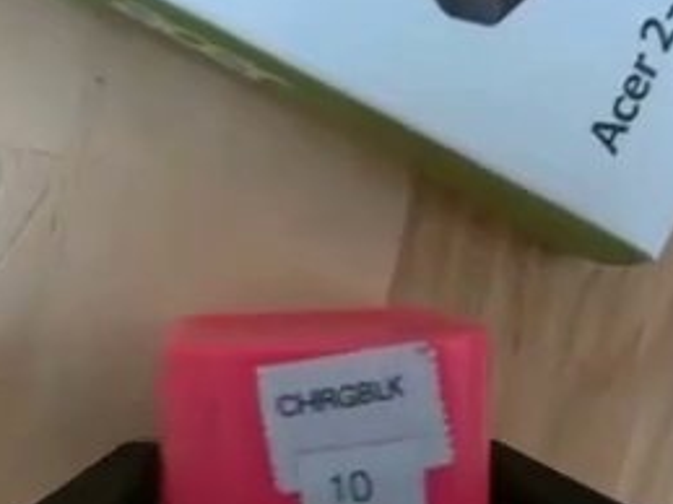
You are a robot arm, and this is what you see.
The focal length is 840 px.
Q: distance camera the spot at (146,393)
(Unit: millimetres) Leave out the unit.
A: 104
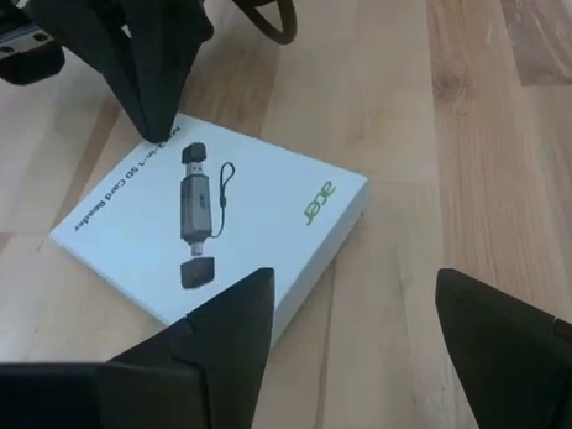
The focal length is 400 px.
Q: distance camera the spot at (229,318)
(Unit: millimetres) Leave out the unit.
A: 75
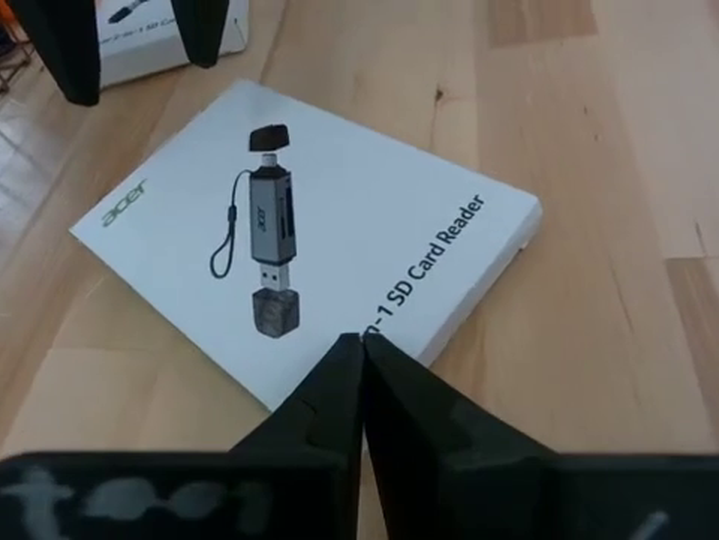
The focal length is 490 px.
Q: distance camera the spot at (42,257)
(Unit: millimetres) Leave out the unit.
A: 174
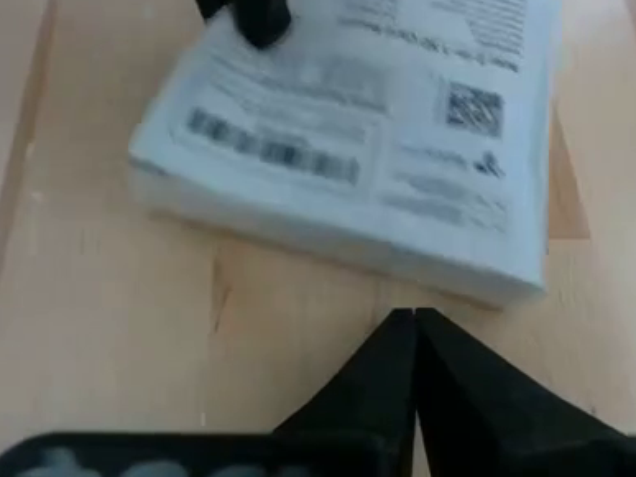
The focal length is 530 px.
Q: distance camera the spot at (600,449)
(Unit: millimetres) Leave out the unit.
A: 35
